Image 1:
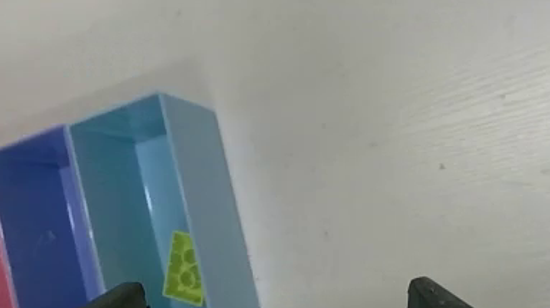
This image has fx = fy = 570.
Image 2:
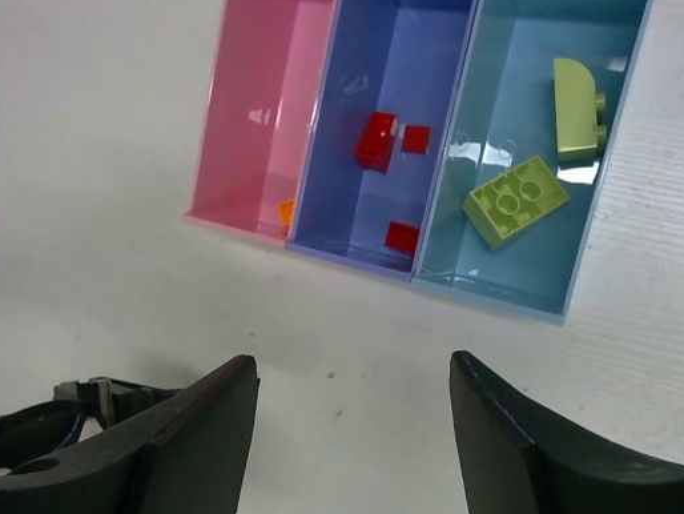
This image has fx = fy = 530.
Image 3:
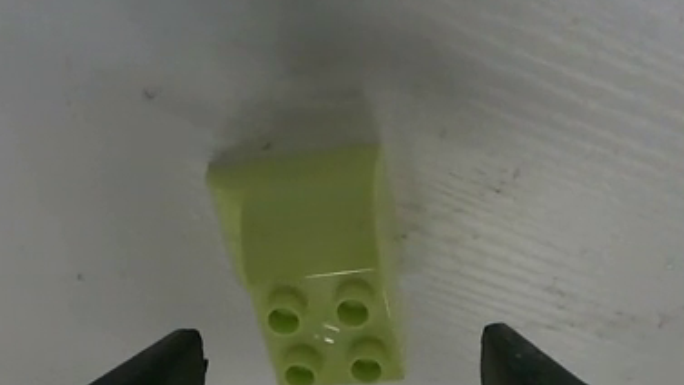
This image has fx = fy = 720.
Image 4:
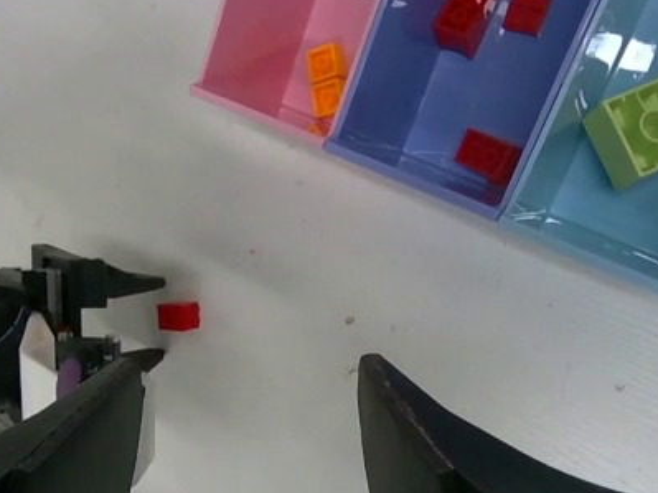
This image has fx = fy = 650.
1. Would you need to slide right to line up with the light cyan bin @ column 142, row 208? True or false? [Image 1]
false
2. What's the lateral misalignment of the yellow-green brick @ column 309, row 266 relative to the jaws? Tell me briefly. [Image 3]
Best guess: 0.7 cm to the left.
